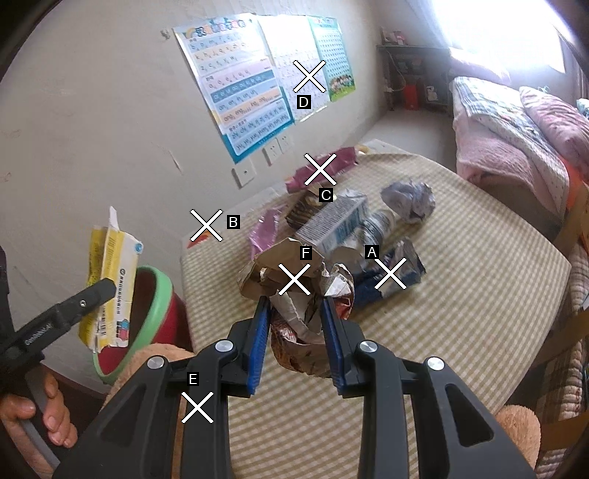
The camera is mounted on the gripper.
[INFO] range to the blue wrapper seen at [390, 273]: 21 cm
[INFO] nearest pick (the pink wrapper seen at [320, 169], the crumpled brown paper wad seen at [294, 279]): The crumpled brown paper wad
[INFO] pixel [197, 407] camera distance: 5 cm
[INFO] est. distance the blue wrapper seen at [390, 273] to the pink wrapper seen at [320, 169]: 25 cm
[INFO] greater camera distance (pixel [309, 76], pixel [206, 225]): Pixel [309, 76]
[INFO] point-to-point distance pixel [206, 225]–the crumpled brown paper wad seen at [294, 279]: 39 cm
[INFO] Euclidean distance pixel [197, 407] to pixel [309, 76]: 127 cm
